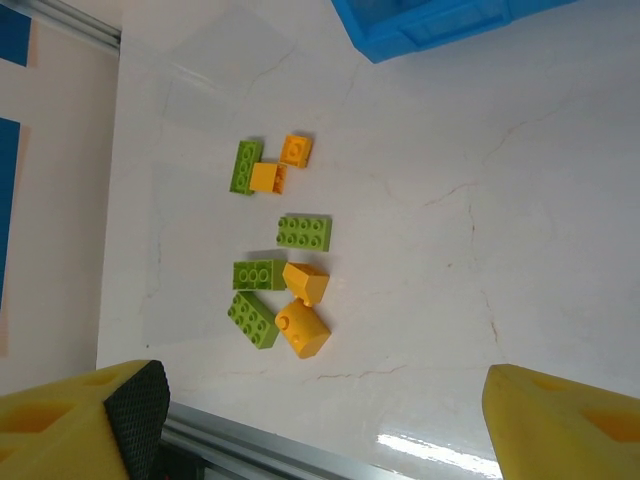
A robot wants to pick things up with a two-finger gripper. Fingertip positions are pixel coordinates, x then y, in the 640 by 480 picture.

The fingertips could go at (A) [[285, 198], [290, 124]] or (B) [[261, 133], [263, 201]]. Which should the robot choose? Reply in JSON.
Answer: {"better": "B", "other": "slips"}

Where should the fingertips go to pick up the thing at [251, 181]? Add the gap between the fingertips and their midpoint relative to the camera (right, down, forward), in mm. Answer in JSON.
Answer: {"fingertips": [[251, 206], [271, 136]], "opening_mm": 84, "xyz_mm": [-65, -79, 453]}

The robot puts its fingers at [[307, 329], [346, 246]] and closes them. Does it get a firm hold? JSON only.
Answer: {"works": false, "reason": "finger_hits_object"}

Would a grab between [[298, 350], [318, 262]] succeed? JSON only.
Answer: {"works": true}

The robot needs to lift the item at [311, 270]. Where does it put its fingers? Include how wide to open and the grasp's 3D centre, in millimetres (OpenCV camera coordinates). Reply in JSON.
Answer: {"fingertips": [[296, 252], [334, 299]], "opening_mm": 68, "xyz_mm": [-3, 34, 381]}

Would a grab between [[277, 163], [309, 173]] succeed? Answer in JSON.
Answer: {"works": false, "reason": "blocked"}

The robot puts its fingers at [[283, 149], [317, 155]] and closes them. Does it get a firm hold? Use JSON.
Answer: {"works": true}

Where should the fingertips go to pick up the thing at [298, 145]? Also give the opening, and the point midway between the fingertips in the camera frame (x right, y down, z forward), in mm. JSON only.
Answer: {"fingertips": [[278, 149], [322, 159]], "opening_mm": 68, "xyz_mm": [-20, -91, 417]}

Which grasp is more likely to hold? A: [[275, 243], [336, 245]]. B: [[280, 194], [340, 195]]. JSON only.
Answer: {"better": "A", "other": "misses"}

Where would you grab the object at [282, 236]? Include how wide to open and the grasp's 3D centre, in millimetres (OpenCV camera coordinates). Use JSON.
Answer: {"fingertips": [[275, 229], [338, 242]], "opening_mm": 89, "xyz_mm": [-14, -5, 401]}

